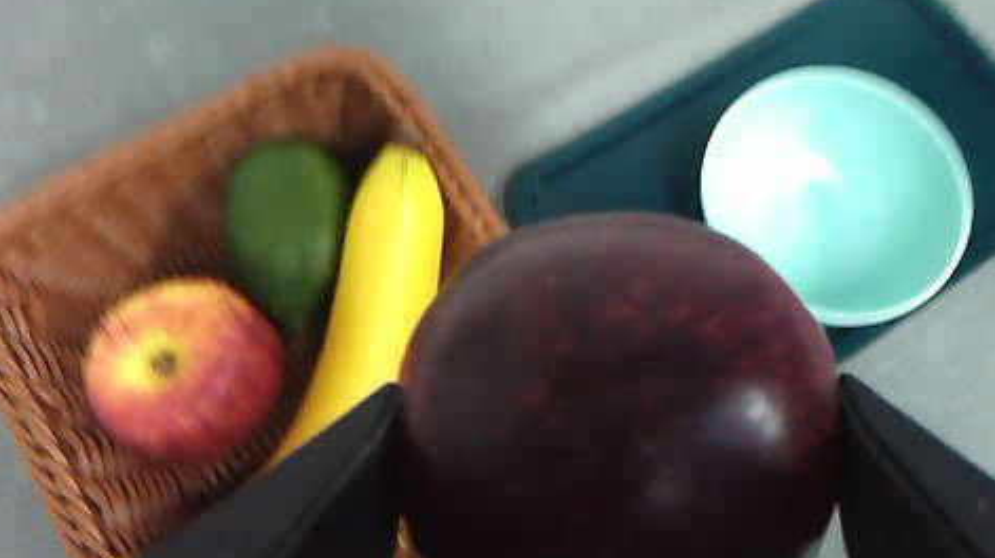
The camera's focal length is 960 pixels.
If I drag the yellow banana straight toward the plum, which way does it move in the image, left or right? Format: JSON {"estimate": "right"}
After img = np.flipud(img), which side of the plum is the yellow banana on, right or left? Format: JSON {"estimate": "left"}
In pixel coordinates with the origin at the top-left and y increasing downward, which has the larger y value: the yellow banana or the red fruit at pixel 186,356? Format: JSON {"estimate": "the red fruit"}
For a person standing where the camera is and facing the same way, which hand, left or right, is nearer to the green bowl at pixel 833,174? Format: JSON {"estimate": "right"}
A puck slides from the basket at pixel 129,218 horizontally toward the left border of the image. Will it go over the image's central vertical line? Format: JSON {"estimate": "no"}
